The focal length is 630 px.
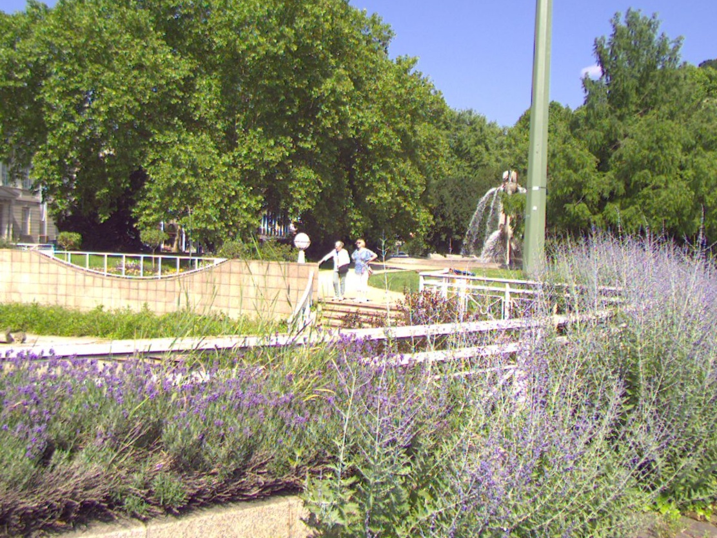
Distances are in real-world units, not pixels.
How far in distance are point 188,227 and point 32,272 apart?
31.2 feet

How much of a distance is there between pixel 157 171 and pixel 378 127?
13.1 meters

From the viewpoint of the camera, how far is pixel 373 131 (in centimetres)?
3517

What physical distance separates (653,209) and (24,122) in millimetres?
35928

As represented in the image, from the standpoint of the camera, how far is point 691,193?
40812mm

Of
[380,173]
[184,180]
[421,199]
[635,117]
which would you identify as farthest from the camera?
[421,199]

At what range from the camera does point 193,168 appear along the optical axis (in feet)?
94.2

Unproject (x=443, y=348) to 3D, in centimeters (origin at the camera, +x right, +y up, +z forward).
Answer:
(75, -69, 591)

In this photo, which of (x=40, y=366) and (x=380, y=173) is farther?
(x=380, y=173)

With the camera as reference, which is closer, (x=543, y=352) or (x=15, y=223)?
(x=543, y=352)

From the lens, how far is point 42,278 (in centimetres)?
1902

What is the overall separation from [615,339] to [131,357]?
1353 centimetres

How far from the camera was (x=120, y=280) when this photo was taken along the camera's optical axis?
738 inches

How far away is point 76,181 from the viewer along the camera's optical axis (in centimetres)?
3443

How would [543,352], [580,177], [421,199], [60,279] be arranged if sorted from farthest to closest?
[421,199], [580,177], [60,279], [543,352]

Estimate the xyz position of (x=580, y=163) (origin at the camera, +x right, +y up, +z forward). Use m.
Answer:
(13.10, 6.08, 39.67)

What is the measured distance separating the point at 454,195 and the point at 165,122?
46.3 m

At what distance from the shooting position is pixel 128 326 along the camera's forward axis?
16.3 m

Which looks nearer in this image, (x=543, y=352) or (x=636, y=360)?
(x=636, y=360)

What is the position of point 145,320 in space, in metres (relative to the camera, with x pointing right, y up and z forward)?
(-5.70, -1.34, 16.45)

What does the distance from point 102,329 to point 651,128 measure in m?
33.0

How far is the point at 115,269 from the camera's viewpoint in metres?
19.2

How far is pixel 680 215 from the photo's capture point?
3854 cm
